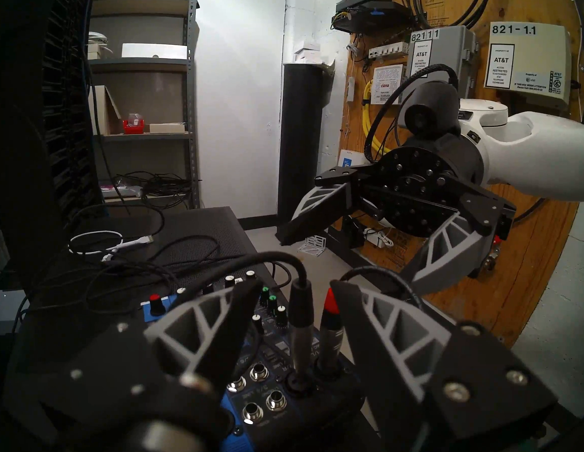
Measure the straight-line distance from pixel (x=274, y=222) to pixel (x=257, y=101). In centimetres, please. approx. 94.0 cm
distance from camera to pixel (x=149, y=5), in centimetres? approx. 103.9 cm
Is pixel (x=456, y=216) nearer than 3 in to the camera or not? nope
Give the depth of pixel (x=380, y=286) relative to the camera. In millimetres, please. approx. 1384 mm
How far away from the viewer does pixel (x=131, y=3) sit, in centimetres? approx. 97.1 cm
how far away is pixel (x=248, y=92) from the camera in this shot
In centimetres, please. approx. 160.9 cm
